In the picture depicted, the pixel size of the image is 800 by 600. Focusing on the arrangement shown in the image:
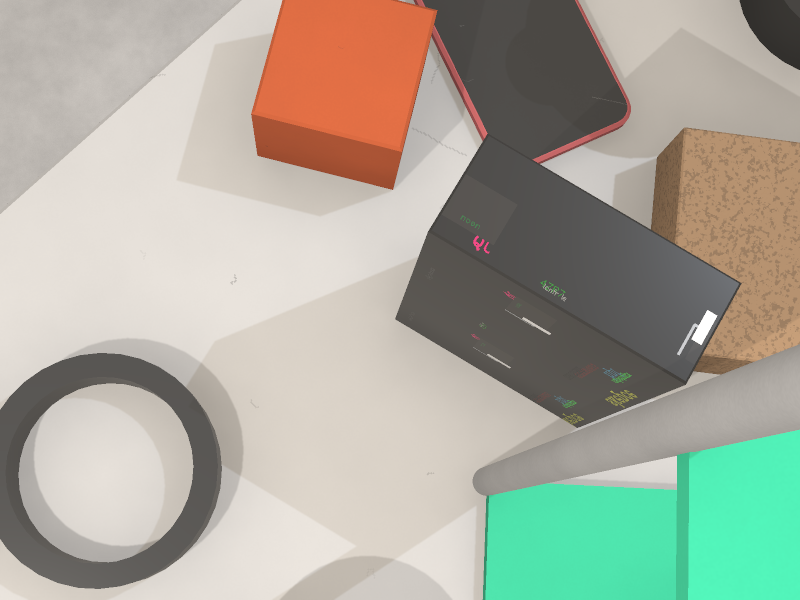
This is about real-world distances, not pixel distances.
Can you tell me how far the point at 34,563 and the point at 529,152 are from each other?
0.275 meters

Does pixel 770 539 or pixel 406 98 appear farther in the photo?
pixel 406 98

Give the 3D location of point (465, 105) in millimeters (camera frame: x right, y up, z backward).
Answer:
(30, 89, -599)

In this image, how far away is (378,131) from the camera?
53.1cm

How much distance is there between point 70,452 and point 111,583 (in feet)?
0.208

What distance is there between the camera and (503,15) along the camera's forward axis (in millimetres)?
601

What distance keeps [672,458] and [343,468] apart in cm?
14.5

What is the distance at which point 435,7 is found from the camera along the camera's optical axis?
1.967 feet

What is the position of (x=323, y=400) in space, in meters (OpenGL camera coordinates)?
(-0.033, -0.044, -0.573)

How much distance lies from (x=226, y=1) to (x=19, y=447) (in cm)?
99.9

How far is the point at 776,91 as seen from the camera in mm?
612

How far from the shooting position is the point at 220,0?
4.825 ft

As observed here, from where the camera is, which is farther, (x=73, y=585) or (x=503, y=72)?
(x=503, y=72)

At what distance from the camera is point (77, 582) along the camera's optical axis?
530 mm

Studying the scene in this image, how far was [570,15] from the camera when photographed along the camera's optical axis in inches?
23.74

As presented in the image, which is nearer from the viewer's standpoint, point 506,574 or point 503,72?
point 506,574

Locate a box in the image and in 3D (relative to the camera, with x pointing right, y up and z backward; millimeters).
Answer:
(560,291), at (50, 3, -411)

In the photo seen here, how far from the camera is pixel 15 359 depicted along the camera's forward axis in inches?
22.36
